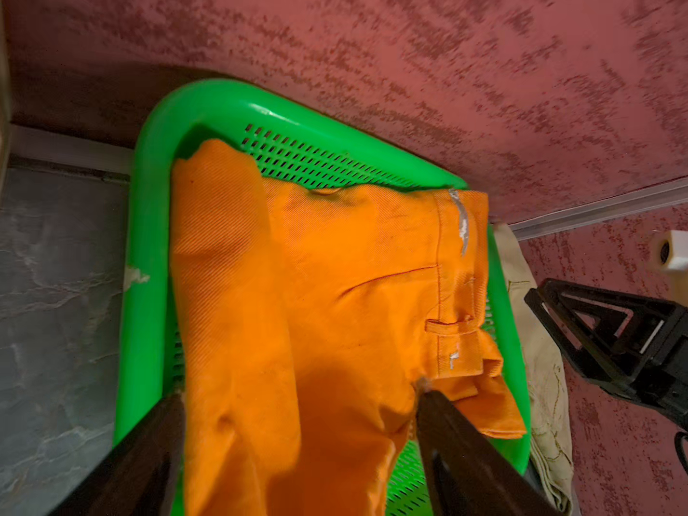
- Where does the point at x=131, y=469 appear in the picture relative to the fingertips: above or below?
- below
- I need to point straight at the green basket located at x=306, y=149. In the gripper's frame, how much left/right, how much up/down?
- 4 millimetres to the right / 23 millimetres up
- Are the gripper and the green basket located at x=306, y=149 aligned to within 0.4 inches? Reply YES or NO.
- NO
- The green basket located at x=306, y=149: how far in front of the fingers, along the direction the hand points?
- 184 millimetres
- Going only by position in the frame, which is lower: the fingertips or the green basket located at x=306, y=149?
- the fingertips
